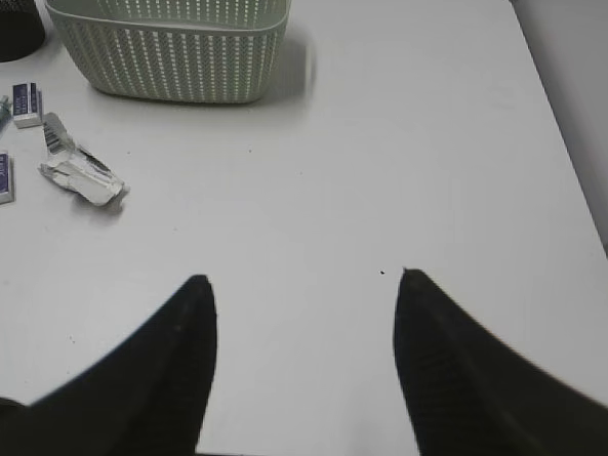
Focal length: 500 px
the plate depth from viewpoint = not found
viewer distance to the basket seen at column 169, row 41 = 41cm
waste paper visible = yes
